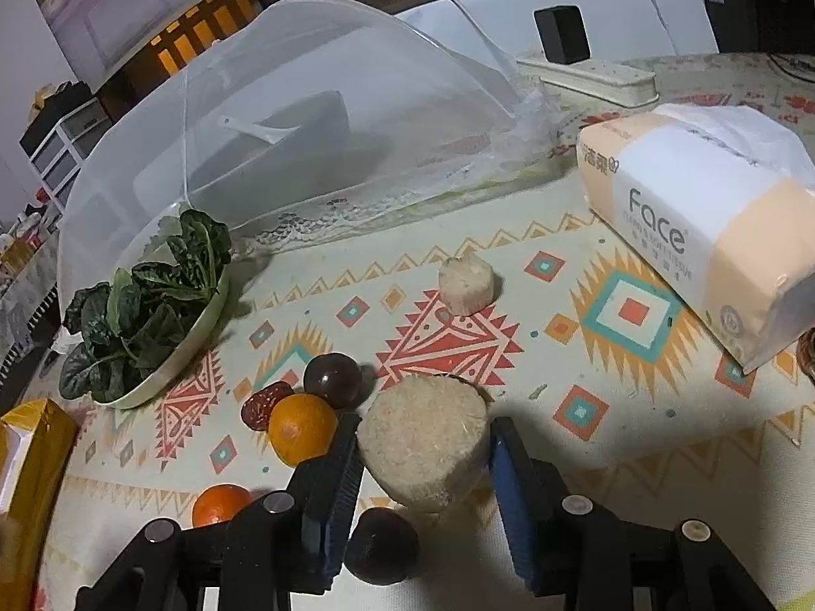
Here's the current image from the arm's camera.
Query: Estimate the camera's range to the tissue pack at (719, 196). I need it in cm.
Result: approx. 11.9cm
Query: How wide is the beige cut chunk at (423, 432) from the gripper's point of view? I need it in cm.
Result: approx. 3.7cm
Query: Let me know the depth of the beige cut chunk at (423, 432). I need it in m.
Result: approx. 0.109m
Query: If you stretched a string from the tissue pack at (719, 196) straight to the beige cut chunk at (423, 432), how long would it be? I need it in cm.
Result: approx. 13.6cm
